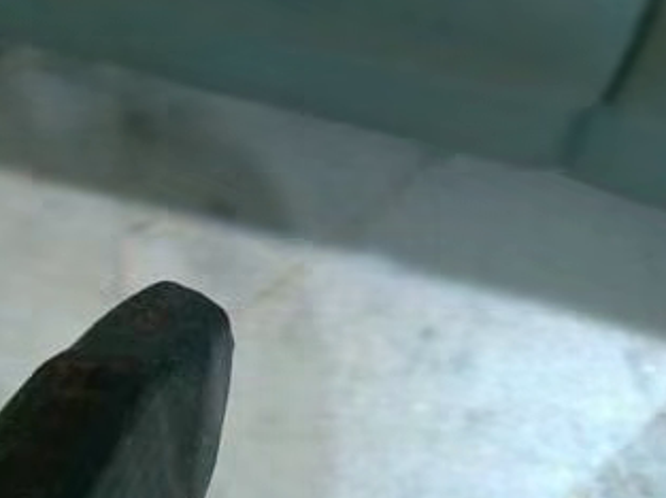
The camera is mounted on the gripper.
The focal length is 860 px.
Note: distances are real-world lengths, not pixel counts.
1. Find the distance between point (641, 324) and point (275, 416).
322 mm
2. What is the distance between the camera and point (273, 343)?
731 mm
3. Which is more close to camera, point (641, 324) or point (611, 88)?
point (611, 88)
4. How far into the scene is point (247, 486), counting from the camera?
694 mm
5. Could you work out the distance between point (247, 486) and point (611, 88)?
435 mm
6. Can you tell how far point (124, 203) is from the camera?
819 mm
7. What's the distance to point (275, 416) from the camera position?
710 mm
